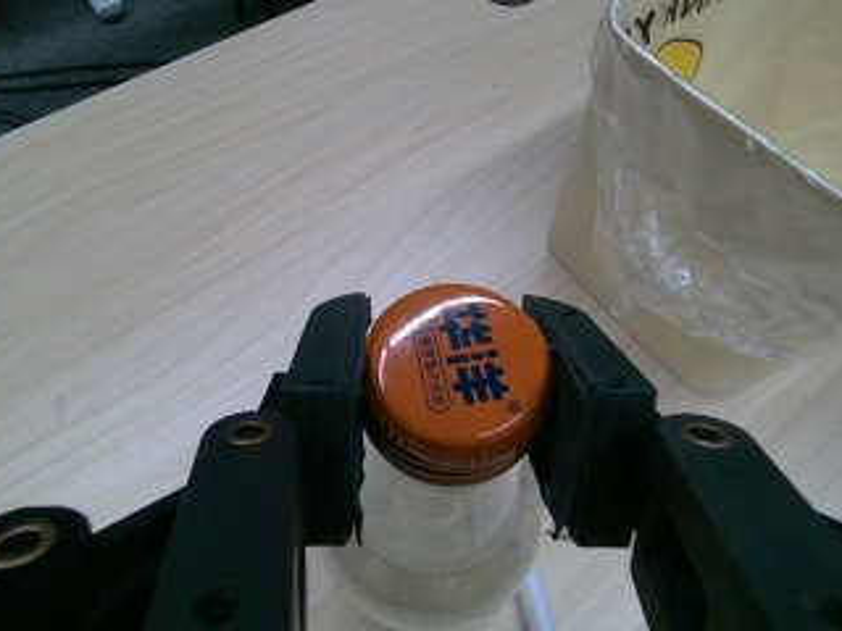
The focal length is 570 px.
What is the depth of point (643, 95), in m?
0.218
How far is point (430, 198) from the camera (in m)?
0.365
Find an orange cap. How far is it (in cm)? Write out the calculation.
Location: (456, 348)
Edge pixels: (457, 285), (457, 482)
Apparent size = 482 - 285 = 197 px
Physical size ≈ 3.1 cm
Distance from the camera = focal length × physical size / apparent size = 570 × 3.1 / 197 = 9.0 cm
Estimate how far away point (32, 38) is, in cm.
145.8
